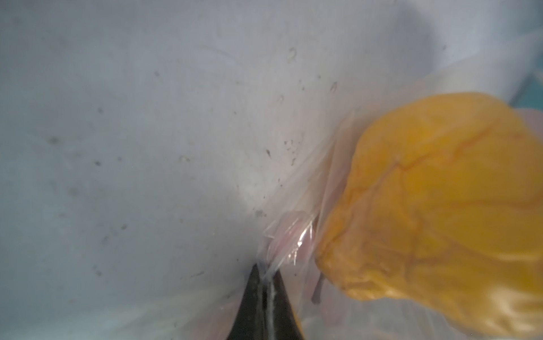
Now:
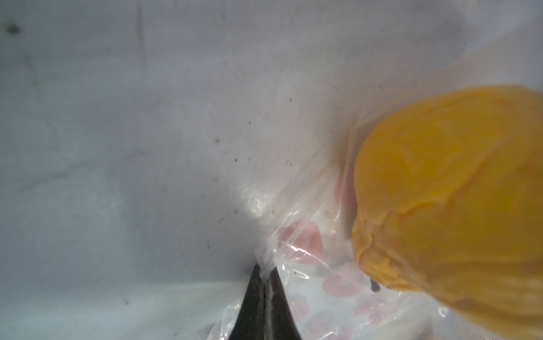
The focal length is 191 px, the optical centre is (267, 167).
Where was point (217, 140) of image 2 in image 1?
[50, 139]
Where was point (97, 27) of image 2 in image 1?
out of view
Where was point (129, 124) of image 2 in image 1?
out of view
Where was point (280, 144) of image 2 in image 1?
[161, 136]
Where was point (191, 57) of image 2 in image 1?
out of view
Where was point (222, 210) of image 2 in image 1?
[101, 228]
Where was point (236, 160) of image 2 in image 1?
[95, 163]
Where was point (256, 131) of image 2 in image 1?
[114, 120]
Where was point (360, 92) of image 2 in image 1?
[264, 57]
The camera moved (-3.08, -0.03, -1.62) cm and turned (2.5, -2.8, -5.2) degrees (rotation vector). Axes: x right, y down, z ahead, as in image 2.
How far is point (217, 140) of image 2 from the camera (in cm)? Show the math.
Match in image 1: (50, 139)
Lens distortion: small
With the camera's turn undone = (50, 139) rotated by (-2.5, 2.8, 5.2) degrees = (75, 131)
Parallax in x = 75 - 217 = -142 px
Pixels from centre = 75 - 267 = -192 px
Depth = (focal length * move right - pixels from centre * move ahead) / parallax = (191 * (-3.08) - (-192) * (-1.62)) / (-142) = (-588.28 - 311.04) / (-142) = -899.32 / (-142) = 6.3 cm
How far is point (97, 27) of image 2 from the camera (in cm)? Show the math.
Match in image 1: out of view, so can't triangulate
Estimated depth: about 4.4 cm
